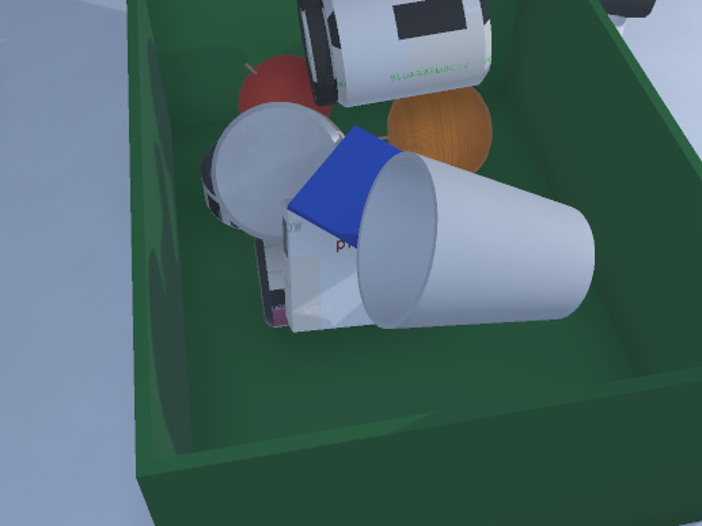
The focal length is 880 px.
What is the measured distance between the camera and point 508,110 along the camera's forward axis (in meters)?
0.74

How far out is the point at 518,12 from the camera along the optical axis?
693 mm

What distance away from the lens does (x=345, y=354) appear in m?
0.59

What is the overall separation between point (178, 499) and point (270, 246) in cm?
21.6

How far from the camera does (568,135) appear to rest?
0.63 metres

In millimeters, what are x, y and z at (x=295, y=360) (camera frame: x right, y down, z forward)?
(-36, 64, 583)

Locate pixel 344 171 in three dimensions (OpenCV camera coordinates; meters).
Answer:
(-0.004, -0.052, 0.504)

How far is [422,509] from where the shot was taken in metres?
0.43

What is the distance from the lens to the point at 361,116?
736 millimetres

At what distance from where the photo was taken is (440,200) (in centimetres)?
39.0

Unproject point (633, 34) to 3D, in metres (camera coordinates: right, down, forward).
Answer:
(0.268, -0.216, 0.815)

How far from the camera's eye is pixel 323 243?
0.51 m

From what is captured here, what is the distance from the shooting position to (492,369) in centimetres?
57.9

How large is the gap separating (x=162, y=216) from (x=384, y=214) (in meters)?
0.15
